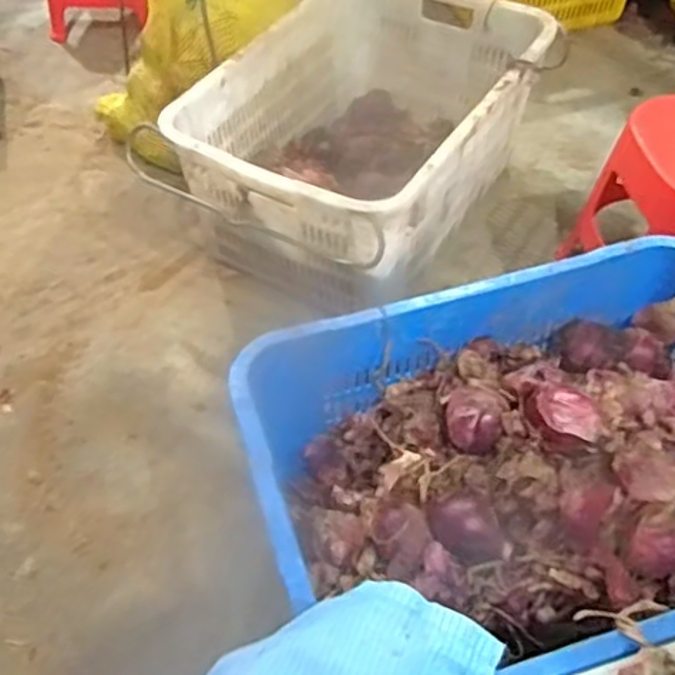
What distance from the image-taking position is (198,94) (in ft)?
4.064

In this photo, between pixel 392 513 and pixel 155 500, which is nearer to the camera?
pixel 392 513

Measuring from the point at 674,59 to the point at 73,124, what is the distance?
135.9 cm

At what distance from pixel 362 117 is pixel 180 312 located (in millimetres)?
570

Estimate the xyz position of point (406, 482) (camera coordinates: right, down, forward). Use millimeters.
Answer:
(78, 163, 907)

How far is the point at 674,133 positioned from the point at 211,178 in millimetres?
666

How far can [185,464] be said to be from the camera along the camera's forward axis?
3.741ft

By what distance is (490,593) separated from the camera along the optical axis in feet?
2.761

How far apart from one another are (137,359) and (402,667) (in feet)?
2.867

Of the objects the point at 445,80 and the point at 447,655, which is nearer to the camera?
the point at 447,655

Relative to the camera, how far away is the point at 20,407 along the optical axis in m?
1.214

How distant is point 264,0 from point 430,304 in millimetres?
758

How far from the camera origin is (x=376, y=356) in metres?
0.958

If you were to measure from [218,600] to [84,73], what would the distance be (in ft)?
4.263

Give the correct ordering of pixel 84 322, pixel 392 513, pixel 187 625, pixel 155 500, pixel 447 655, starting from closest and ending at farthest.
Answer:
1. pixel 447 655
2. pixel 392 513
3. pixel 187 625
4. pixel 155 500
5. pixel 84 322

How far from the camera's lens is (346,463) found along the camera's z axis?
98.9 cm

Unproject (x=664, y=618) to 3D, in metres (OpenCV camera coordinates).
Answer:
(0.281, 0.242, 0.703)

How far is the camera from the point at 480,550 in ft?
2.785

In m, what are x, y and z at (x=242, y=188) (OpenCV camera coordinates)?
(-0.140, -0.219, 1.155)

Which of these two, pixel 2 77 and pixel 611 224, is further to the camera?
pixel 2 77

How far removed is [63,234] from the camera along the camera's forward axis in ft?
4.880

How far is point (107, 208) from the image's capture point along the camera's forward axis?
1.516 meters

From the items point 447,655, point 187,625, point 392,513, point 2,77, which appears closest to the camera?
point 447,655
